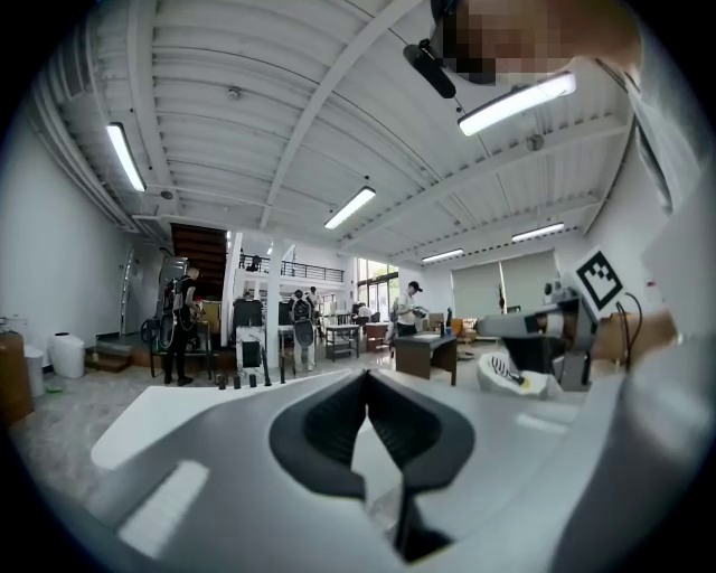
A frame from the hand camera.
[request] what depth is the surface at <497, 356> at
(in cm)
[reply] 157.6 cm
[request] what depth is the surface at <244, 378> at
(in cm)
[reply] 200.8 cm
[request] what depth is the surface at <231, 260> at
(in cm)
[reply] 264.9 cm
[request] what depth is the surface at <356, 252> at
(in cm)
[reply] 413.0 cm
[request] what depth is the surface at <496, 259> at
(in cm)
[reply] 393.6 cm
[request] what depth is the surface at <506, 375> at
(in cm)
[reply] 136.4 cm
